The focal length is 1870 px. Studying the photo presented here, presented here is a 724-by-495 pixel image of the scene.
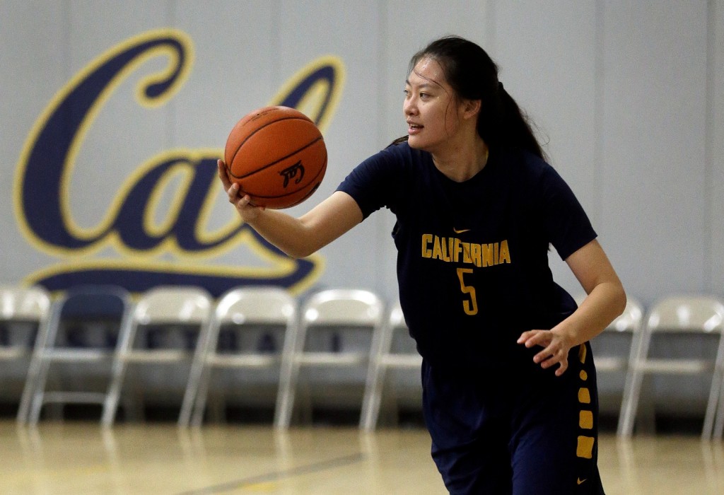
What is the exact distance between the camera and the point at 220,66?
1552 cm

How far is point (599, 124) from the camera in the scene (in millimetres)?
14234

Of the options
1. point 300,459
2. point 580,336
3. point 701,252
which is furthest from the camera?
point 701,252

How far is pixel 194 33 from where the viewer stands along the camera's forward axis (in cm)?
1559

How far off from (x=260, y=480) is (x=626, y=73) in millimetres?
5707

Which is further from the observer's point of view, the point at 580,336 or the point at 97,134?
the point at 97,134

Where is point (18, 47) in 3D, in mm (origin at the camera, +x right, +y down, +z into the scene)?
(-2946, -1717, 16016)

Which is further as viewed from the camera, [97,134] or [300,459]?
[97,134]

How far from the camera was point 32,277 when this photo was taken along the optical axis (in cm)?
1594

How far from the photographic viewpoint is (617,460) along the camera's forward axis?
1095cm

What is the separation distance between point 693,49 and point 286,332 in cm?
383

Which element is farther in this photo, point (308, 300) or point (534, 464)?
point (308, 300)

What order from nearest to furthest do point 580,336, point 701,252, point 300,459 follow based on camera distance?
1. point 580,336
2. point 300,459
3. point 701,252

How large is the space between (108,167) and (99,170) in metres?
0.09

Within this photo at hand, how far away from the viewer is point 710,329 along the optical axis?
43.1 feet

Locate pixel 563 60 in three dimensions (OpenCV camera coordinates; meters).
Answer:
(1.54, -1.43, 14.30)

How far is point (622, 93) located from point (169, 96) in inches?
155

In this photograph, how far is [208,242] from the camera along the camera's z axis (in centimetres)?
1553

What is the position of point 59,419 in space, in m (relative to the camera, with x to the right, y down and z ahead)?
(-2.49, 1.42, 15.38)

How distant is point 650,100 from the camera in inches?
553

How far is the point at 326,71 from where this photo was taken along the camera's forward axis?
15148mm

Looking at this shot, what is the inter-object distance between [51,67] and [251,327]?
2.95m

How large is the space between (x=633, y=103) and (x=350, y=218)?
954 centimetres
